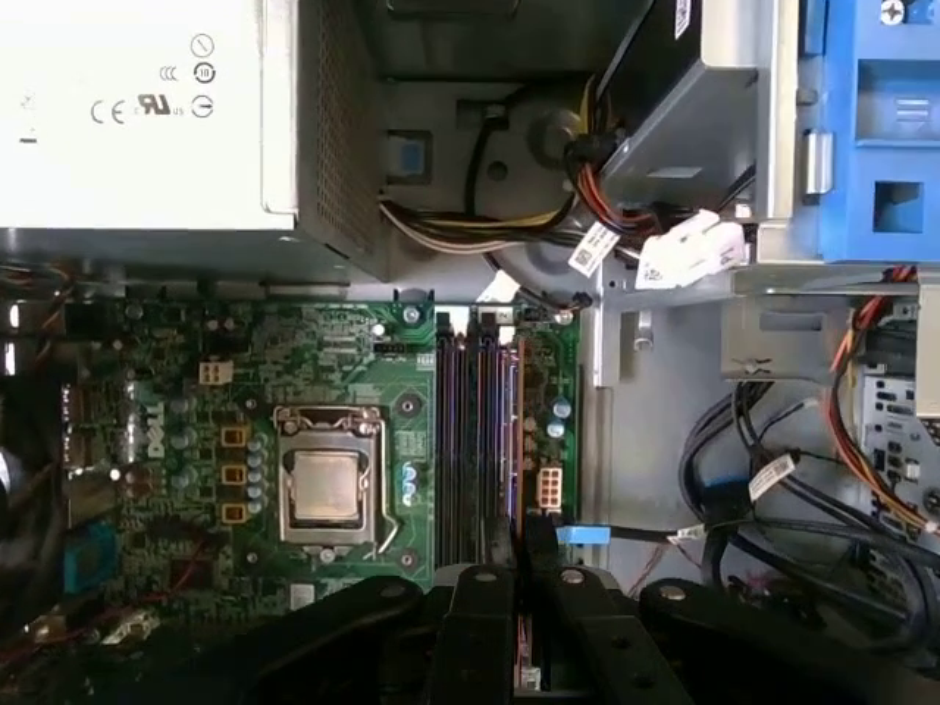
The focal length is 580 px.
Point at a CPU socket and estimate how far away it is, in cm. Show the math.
Position in the image: (331, 447)
Endpoints: (332, 407), (338, 545)
Size in pixels = sqrt((338 - 332)**2 + (545 - 407)**2) = 138 px
Real size ~ 6.6 cm
Distance = focal length * real size / size in pixels = 580 * 6.6 / 138 = 27.7 cm
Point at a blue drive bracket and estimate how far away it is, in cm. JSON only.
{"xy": [873, 132], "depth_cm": 12.6}
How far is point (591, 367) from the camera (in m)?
0.287
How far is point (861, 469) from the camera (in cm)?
25.2
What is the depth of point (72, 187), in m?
0.132
